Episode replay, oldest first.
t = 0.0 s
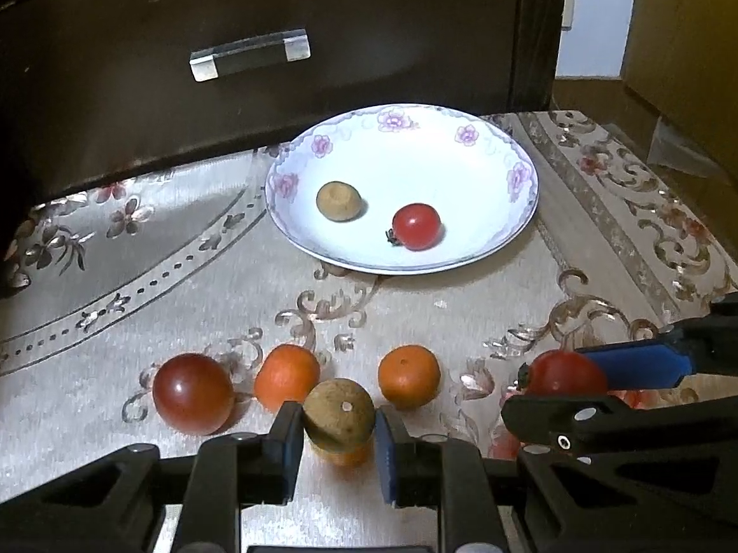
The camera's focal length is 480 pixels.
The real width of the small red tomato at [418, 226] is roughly 32 millimeters.
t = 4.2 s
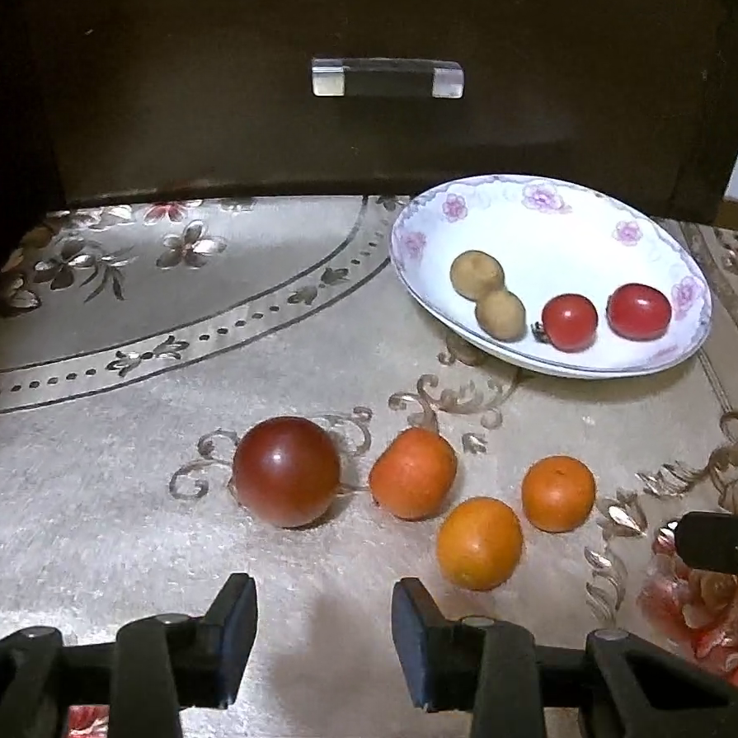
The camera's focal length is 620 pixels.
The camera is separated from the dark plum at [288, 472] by 217 millimeters.
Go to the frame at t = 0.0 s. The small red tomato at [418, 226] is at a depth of 273 millimeters.
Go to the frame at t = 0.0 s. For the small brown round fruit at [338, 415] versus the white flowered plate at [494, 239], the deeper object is the white flowered plate.
